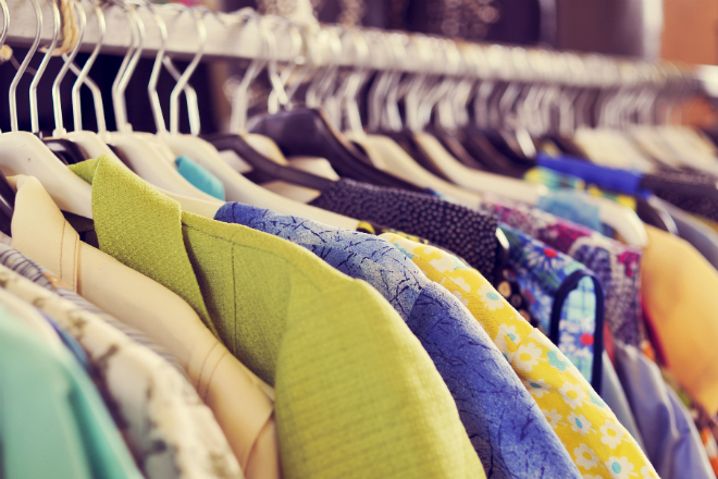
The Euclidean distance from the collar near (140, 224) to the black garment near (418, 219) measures 26.5 cm.
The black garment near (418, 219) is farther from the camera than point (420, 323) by 15.2 cm.
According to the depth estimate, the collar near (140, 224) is 57.3 cm from the camera.
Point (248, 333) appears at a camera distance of 55.7 cm.
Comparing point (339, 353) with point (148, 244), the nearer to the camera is point (339, 353).
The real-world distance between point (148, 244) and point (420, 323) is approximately 21.2 cm.
